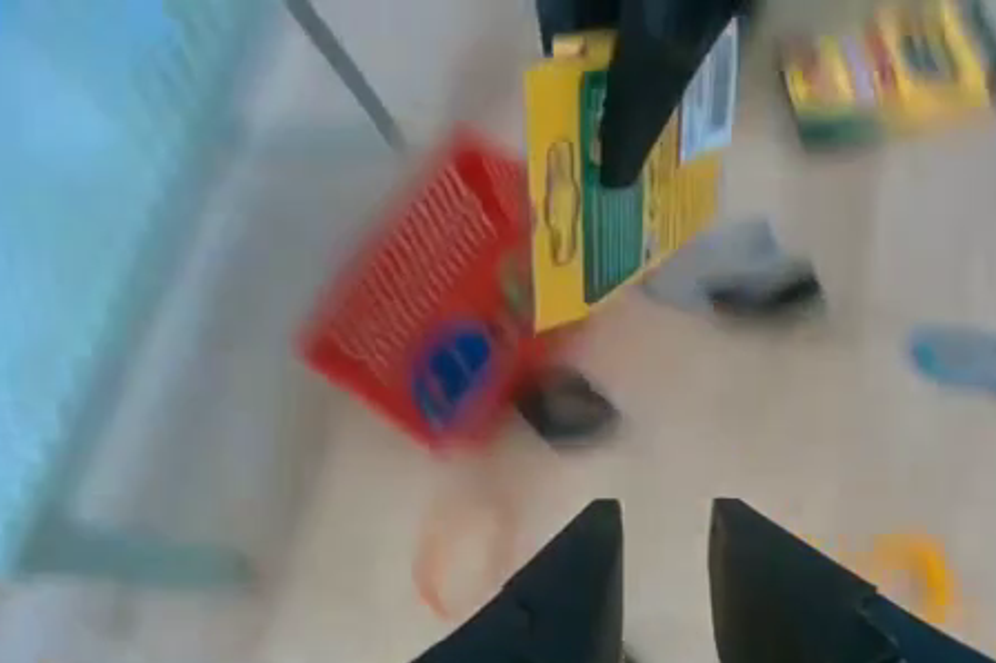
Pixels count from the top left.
[request] Determine the axial distance between the fingertips and the box @ [612, 225]. Report lengths in inches. Reply in plain English.
[reply] 4.5 inches along the approach axis.
[request] Relative to my fingertips, how far to the side is the box @ [612, 225], in inches? Reply in plain English.
[reply] From here, 0.2 inches left.
[request] Teleop check: in the wrist view, should I jog up or down to line up with the box @ [612, 225], and how far, in inches? Reply in plain English.
[reply] A correction of 1.3 inches up.
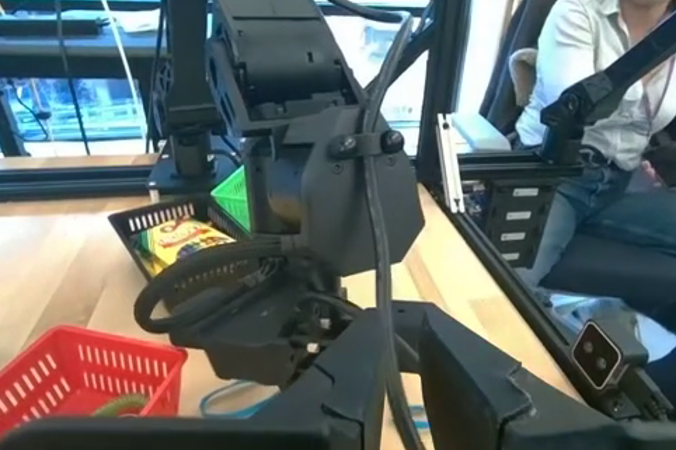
[request] Determine the axial distance between the fingertips and the red basket @ [73, 400]. Report lengths in inches. Reply in plain English.
[reply] 7.5 inches along the approach axis.
[request] Relative to my fingertips, how far to the side is the red basket @ [73, 400], in inches? Reply in plain English.
[reply] From here, 9.1 inches left.
[request] Teleop check: in the wrist view, should I jog up or down to line up with the red basket @ [73, 400], and how far, in inches? Reply in plain English.
[reply] A correction of 6.8 inches down.
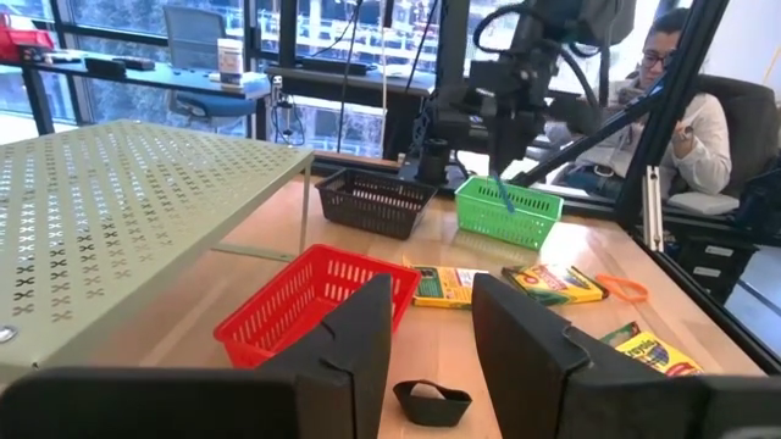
[request] Determine the axial distance between the fingertips and the small black clip. Report lengths in inches. Reply in plain English.
[reply] 5.0 inches along the approach axis.
[request] Relative to my fingertips, how far to the side is the small black clip, in inches? Reply in plain English.
[reply] From here, 0.7 inches right.
[request] Teleop check: in the wrist view, should I jog up or down to line up with the small black clip, and how far, in inches? Reply in plain English.
[reply] A correction of 6.4 inches down.
